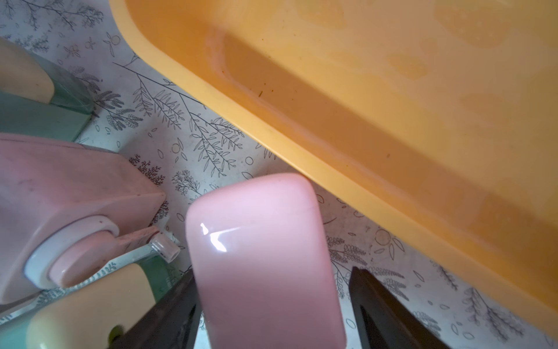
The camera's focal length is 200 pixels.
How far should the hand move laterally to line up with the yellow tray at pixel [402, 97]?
Right 8.9 centimeters
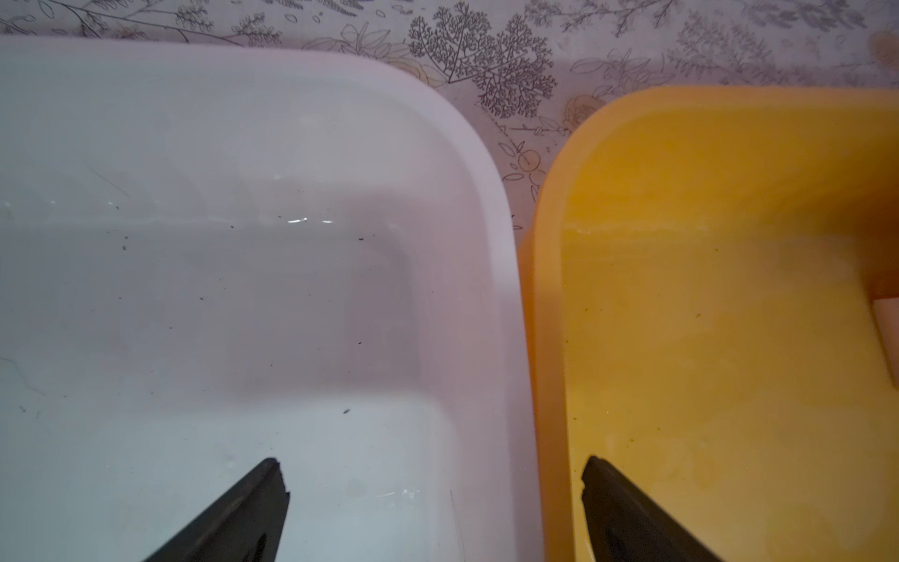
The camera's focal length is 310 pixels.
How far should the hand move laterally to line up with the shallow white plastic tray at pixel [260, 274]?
Left 8.2 centimeters
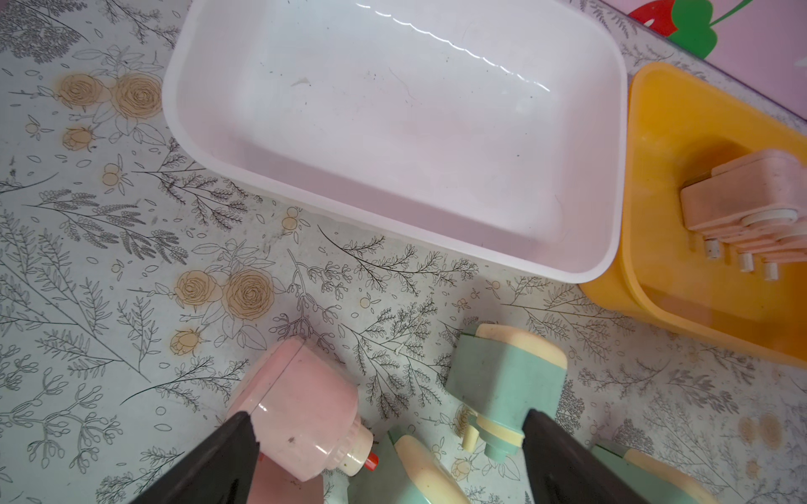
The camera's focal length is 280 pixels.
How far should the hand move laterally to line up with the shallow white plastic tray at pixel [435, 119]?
Right 4.5 centimeters
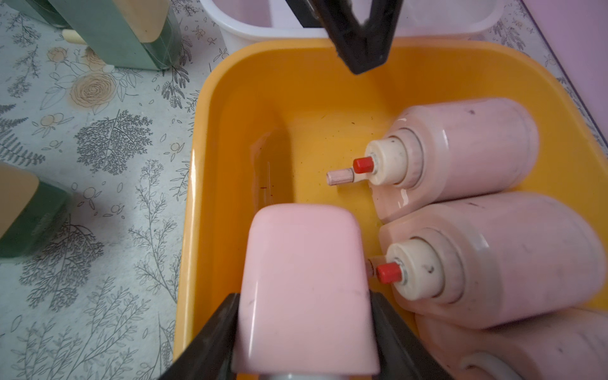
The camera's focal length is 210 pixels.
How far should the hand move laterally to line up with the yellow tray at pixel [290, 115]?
Left 1.0 centimeters
